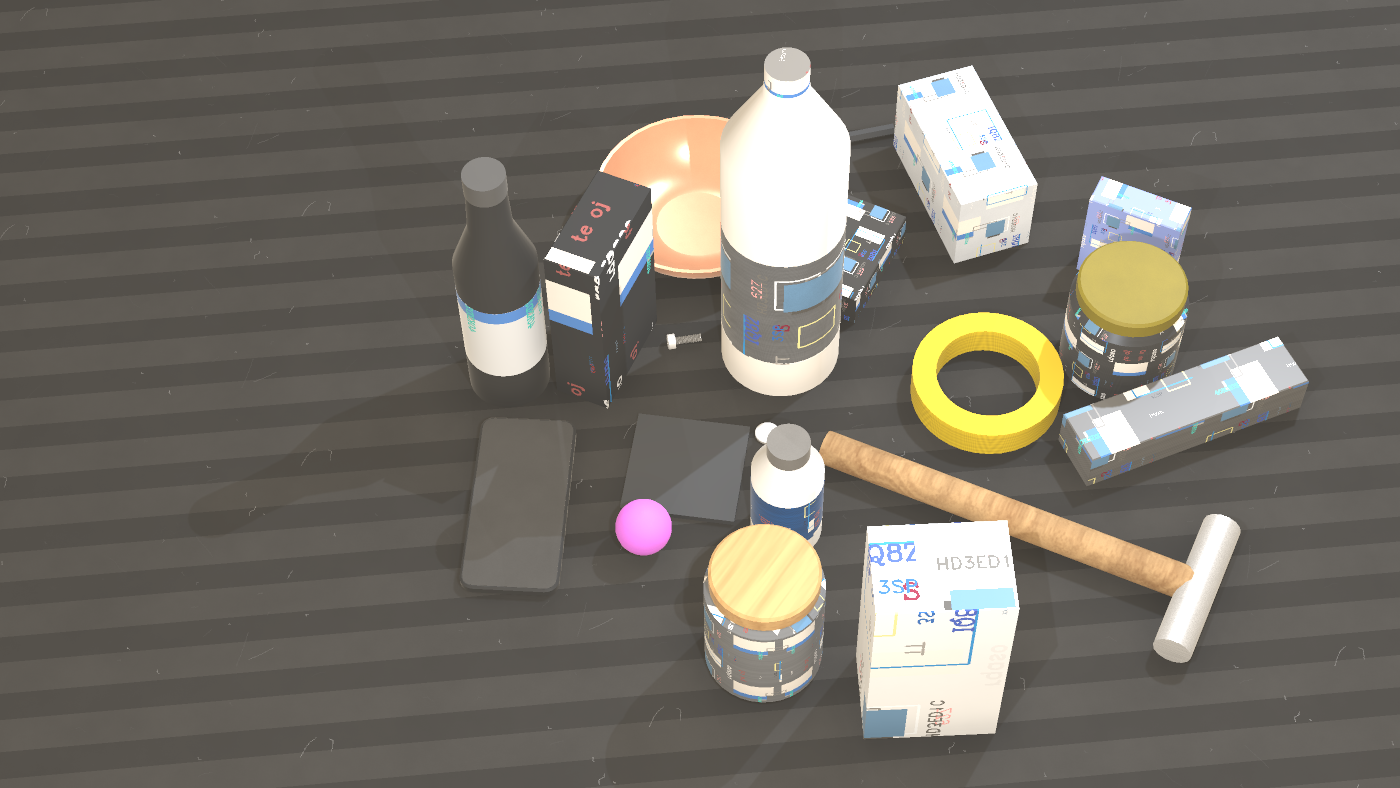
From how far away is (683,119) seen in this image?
1.873 meters

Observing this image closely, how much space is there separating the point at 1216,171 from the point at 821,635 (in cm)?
55.2

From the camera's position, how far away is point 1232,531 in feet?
5.486

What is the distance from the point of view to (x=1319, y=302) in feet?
5.956

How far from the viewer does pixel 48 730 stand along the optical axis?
162.1cm

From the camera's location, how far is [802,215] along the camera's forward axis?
5.252 feet

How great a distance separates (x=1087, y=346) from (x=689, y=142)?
0.367 meters

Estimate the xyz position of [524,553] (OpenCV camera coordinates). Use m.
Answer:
(-0.124, 0.112, 1.687)

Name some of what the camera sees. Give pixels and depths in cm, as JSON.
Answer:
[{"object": "ball", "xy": [643, 527], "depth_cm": 166.5}]

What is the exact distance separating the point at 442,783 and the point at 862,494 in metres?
0.367

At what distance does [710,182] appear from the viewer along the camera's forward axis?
1884mm

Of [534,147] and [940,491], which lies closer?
[940,491]

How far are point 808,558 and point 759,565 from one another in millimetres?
32

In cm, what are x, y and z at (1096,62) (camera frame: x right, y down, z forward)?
(32.5, -27.1, 195.9)

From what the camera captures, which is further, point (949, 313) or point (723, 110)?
point (723, 110)

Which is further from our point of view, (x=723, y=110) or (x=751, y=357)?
(x=723, y=110)

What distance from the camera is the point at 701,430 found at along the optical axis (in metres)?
1.749

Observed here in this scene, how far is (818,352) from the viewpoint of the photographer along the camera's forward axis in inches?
68.58
